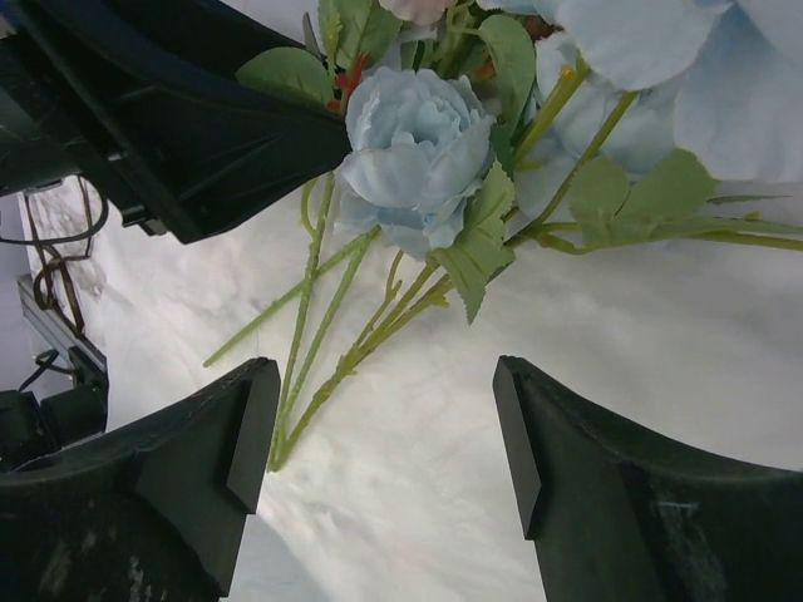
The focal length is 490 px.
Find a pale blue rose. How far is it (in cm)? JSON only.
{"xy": [419, 128], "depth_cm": 14.0}
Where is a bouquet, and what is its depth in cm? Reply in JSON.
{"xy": [517, 126], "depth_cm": 14.7}
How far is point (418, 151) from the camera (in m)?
0.14
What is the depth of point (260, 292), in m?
0.35
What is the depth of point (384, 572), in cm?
34.1
